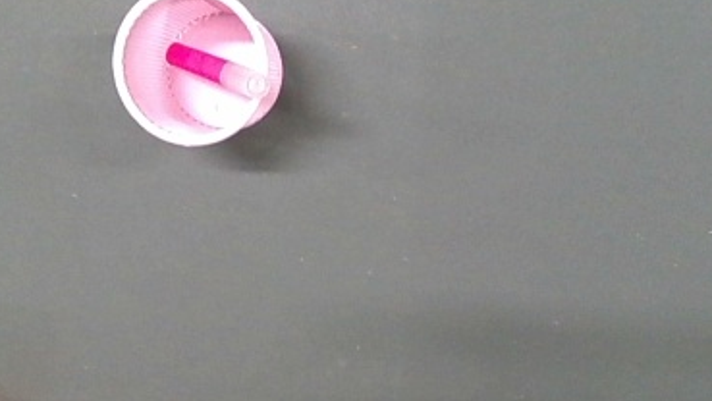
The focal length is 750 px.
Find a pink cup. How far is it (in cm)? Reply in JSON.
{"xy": [188, 108], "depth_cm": 52.2}
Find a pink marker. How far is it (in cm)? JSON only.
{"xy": [188, 58], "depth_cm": 48.6}
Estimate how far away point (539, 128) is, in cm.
50.8
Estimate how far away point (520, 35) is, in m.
0.49
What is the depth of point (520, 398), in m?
0.55
